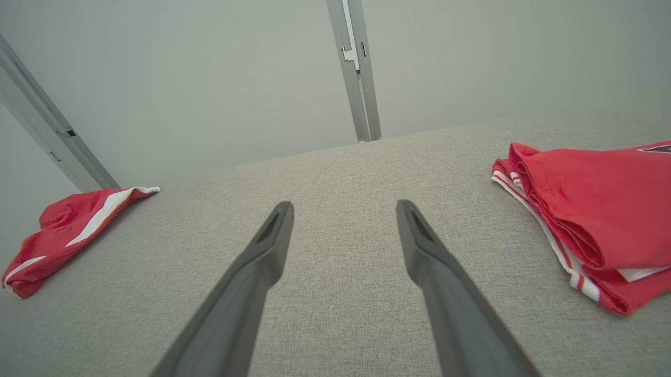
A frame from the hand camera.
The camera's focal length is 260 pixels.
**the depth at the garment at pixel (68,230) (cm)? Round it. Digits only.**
43

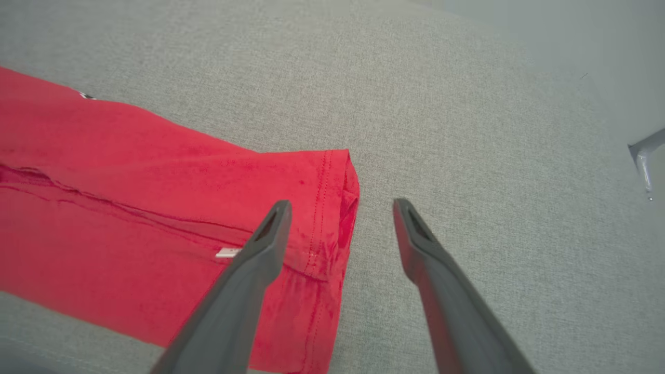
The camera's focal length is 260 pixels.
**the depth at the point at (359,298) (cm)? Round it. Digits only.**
18

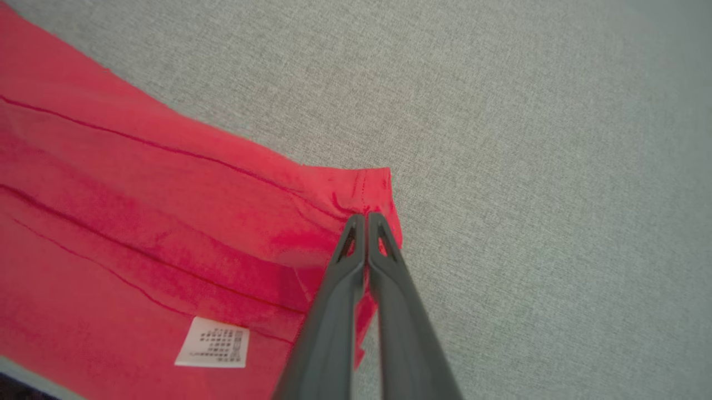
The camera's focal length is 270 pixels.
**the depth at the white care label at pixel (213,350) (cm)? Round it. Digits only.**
12

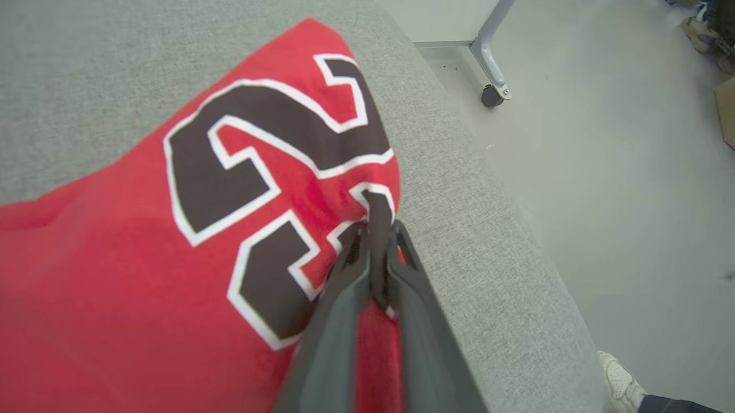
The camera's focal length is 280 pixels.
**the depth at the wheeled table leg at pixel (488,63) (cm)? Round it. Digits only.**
75

